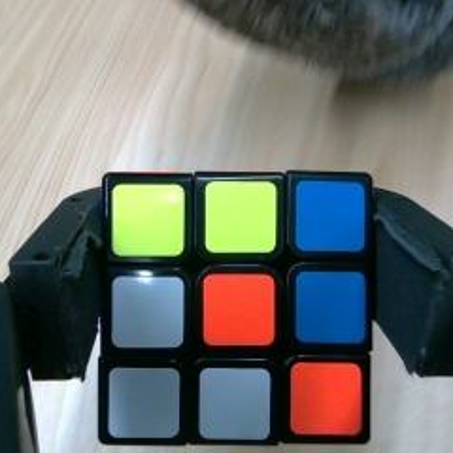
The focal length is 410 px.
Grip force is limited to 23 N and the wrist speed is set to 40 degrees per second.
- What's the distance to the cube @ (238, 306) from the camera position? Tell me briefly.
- 9.1 centimetres, roughly.
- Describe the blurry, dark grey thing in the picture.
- a fuzzy, rounded object, partly out of view
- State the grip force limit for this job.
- 23 N
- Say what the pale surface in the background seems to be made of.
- light-coloured wood
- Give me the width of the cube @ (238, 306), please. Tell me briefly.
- Probably around 1.6 centimetres.
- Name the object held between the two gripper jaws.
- a Rubik's cube
